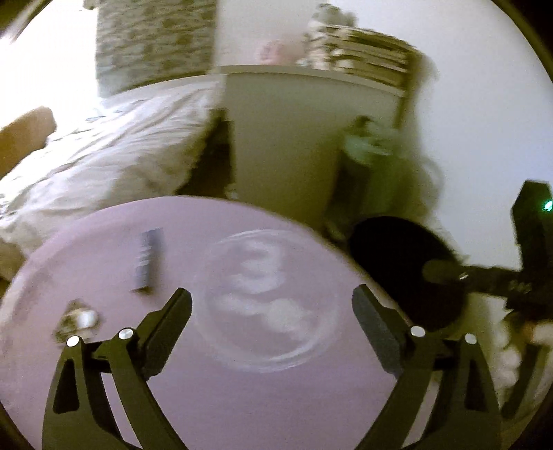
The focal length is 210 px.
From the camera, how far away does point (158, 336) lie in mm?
68

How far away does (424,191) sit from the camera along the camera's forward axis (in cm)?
54.2

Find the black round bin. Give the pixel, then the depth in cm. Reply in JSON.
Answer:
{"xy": [404, 273], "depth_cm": 44.2}

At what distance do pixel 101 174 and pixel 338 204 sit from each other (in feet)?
2.50

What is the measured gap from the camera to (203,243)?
238 millimetres

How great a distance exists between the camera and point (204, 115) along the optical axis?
107.0 cm

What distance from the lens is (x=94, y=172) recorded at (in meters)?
0.48

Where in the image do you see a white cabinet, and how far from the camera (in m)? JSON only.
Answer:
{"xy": [287, 138], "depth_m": 0.637}

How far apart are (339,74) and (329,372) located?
2.282 feet

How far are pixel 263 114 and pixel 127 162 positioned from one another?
46.2cm

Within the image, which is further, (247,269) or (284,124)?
(284,124)

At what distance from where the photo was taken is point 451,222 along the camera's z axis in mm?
431

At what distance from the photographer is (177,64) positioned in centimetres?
123.5

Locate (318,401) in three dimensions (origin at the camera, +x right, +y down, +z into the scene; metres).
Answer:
(0.036, 0.131, 0.123)

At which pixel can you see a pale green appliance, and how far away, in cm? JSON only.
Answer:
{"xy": [370, 166], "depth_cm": 49.5}

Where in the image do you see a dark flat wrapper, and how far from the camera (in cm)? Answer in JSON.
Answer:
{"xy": [149, 265], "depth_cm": 20.7}

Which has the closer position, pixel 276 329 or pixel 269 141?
pixel 276 329

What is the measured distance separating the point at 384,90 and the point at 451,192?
0.38m

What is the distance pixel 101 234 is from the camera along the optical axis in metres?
0.23

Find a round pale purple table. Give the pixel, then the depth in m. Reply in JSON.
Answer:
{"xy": [214, 388], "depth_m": 0.128}

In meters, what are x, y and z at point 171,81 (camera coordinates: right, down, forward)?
(-0.846, -1.250, 1.308)

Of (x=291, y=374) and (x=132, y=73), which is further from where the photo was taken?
(x=132, y=73)
